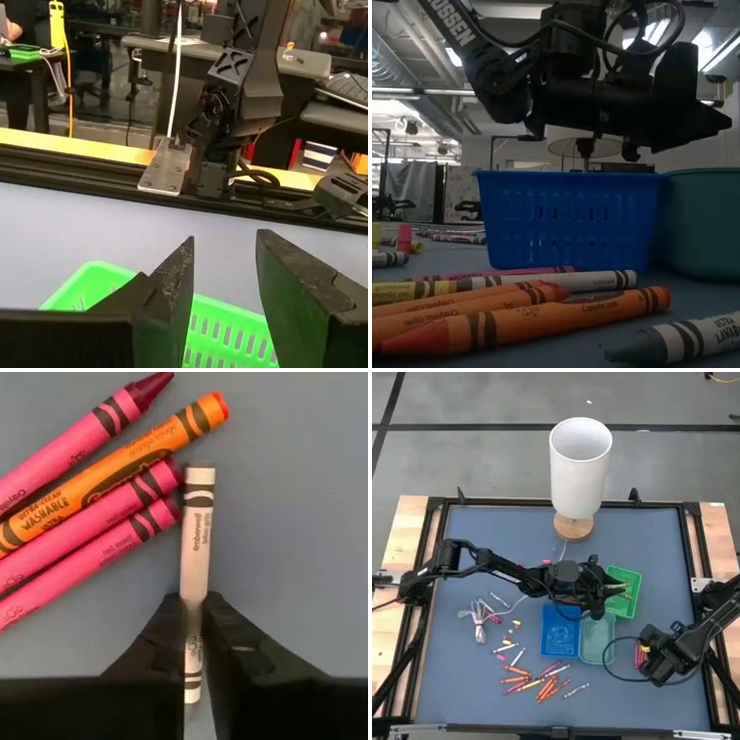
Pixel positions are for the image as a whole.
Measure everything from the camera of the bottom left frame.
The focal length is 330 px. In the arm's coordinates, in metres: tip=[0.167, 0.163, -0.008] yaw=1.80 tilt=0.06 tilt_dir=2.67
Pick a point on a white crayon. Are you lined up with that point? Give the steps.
White crayon: at (195, 547)
Going straight down, the gripper lands at: (195, 611)
Error right in the image ≈ -0.001 m
Error up in the image ≈ 0.024 m
Image right, in the arm's axes = (cos(yaw), sin(yaw)) = (cos(1.80), sin(1.80)) = (-0.227, 0.974)
Image up, in the arm's axes = (-sin(yaw), cos(yaw)) = (-0.974, -0.227)
Move = error right × image right + error up × image up = -0.001 × (-0.227, 0.974) + 0.024 × (-0.974, -0.227) = (-0.023, -0.006) m
Target = tip + move = (0.167, 0.163) + (-0.023, -0.006) = (0.144, 0.157) m
Length of the move = √((-0.023)² + (-0.006)²) = 0.024 m
Lined up (within 0.02 m)? 0.024 ≥ 0.02, so no
